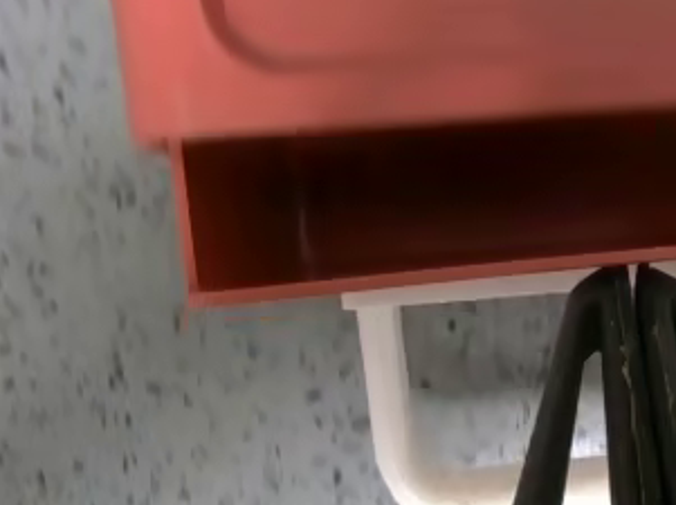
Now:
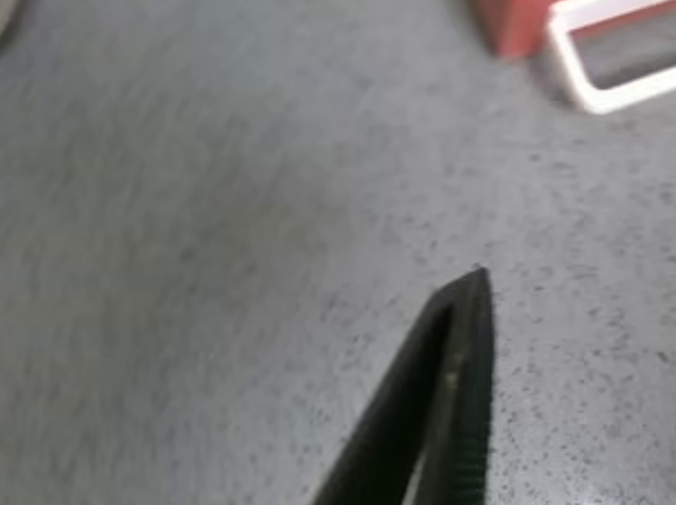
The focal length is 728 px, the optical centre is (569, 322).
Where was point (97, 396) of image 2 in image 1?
out of view
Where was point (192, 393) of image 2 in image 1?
out of view
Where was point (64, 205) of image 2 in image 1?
out of view
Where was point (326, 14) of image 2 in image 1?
out of view
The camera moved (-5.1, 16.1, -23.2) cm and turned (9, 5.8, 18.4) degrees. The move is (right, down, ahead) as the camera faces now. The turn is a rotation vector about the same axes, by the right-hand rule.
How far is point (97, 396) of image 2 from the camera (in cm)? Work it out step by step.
In image 1: out of view, so can't triangulate
Depth ≈ 34.8 cm
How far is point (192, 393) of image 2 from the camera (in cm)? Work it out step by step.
In image 1: out of view, so can't triangulate
Depth ≈ 35.7 cm
